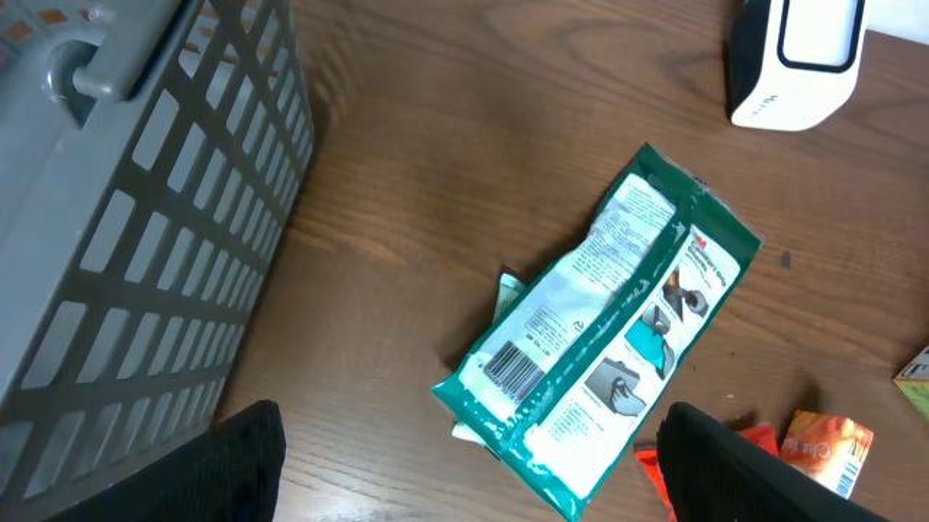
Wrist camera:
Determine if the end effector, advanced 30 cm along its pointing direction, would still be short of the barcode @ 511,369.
No
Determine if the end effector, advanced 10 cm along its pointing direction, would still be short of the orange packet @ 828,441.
Yes
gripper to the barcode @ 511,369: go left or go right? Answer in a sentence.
With the gripper as reference, the barcode @ 511,369 sits to the right.
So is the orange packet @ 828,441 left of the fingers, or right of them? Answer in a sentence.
For alignment with the orange packet @ 828,441, the direction of travel is right.
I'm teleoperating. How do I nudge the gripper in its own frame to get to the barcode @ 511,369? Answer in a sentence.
The TCP reaches the barcode @ 511,369 after a tool-frame translation of 3.1 cm right, 14.6 cm down and 20.0 cm forward.
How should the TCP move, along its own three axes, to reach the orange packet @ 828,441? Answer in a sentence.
Using the gripper's own axes, the move from the fingertips to the orange packet @ 828,441 is 27.1 cm right, 20.4 cm down and 18.6 cm forward.
